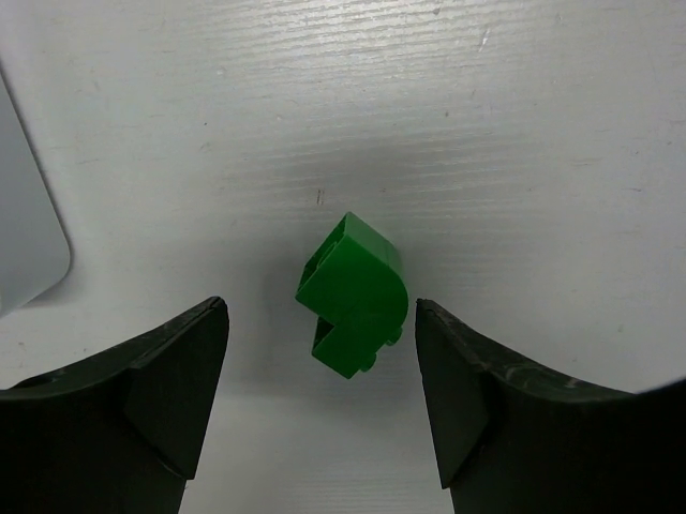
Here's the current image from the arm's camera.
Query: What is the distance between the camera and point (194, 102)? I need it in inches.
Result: Close to 6.4 in.
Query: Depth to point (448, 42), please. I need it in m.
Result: Point (448, 42) sits about 0.149 m away.
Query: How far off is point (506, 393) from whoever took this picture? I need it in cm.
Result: 7.0 cm or so.
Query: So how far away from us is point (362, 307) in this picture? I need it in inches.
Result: Looks like 6.1 in.
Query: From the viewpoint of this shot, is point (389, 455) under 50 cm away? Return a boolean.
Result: True
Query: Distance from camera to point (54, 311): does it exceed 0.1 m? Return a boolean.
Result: True
